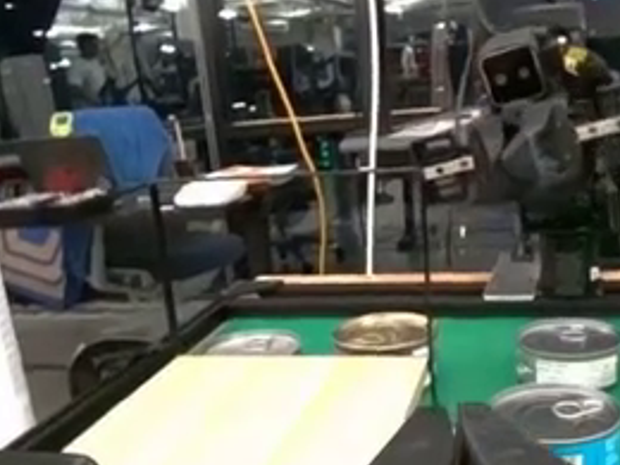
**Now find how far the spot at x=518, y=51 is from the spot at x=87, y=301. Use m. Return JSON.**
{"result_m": 3.25}

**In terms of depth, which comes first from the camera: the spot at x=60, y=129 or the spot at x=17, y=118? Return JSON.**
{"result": "spot at x=60, y=129"}

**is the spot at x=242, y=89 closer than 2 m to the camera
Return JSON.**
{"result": false}

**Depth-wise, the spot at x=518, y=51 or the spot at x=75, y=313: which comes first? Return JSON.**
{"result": "spot at x=518, y=51"}

